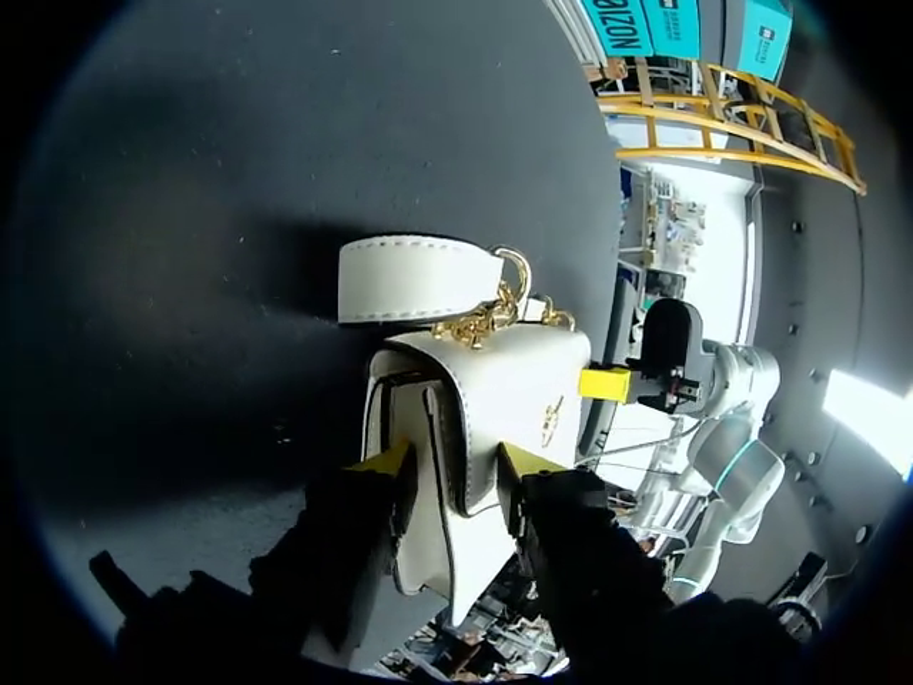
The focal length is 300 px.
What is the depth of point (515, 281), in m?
0.199
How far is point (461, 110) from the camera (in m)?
0.121
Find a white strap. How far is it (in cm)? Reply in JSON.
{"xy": [394, 277], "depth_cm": 7.5}
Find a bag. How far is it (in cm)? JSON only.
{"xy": [487, 374], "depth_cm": 11.0}
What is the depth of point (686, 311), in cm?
23.9
